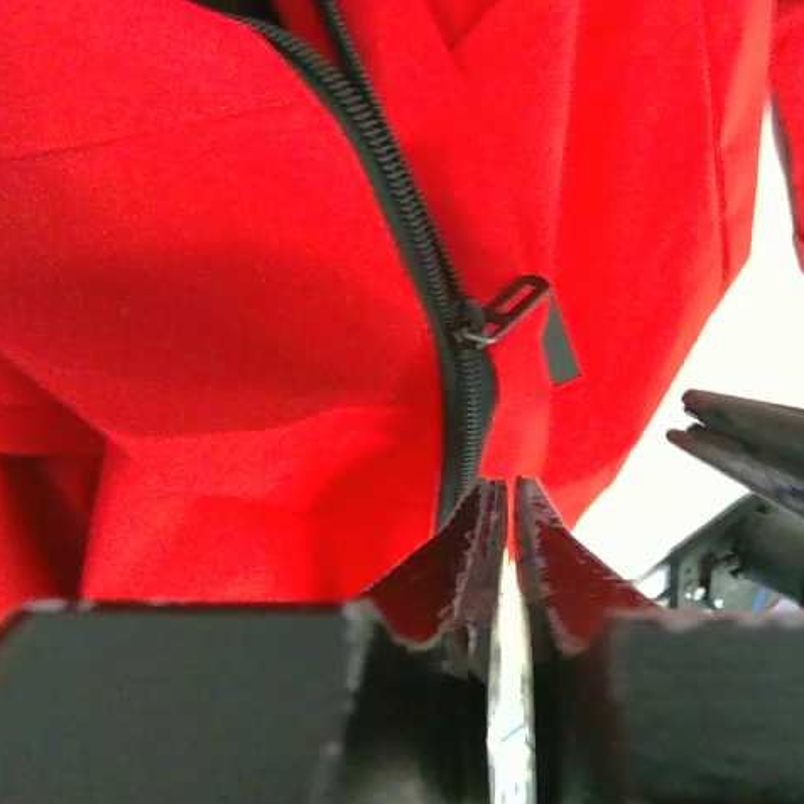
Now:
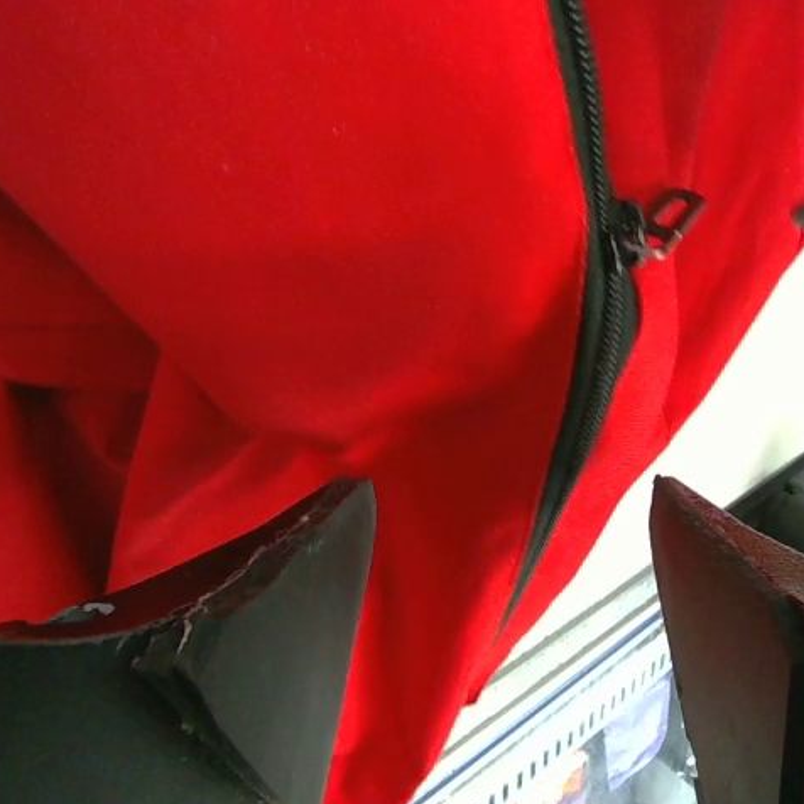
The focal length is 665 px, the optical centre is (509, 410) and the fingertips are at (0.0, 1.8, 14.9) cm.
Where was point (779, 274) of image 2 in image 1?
[710, 308]
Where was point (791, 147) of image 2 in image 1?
[698, 206]
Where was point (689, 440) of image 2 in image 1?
[646, 469]
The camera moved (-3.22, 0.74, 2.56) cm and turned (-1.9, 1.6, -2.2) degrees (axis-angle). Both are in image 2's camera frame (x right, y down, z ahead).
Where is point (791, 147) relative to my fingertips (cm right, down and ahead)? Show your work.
Match in image 1: (698, 206)
Lens distortion: small
Corrected for the turn = (698, 206) rotated by (1.9, -1.6, 2.2) degrees = (688, 190)
Parallax in x = 688 - 791 = -103 px
Pixels from centre = 688 - 509 = 179 px
Depth = (focal length * move right - pixels from centre * move ahead) / parallax = (665 * (-3.22) - 179 * 2.56) / (-103) = (-2141.3 - 458.24) / (-103) = -2599.54 / (-103) = 25.2 cm
Right of the camera ≈ 10.8 cm
Down from the camera ≈ -10.1 cm
Offset = (right, down, depth) - fingertips = (10.8, -10.1, 25.2) - (0.0, 1.8, 14.9) = (10.8, -11.9, 10.3) cm
Between the fingers? no
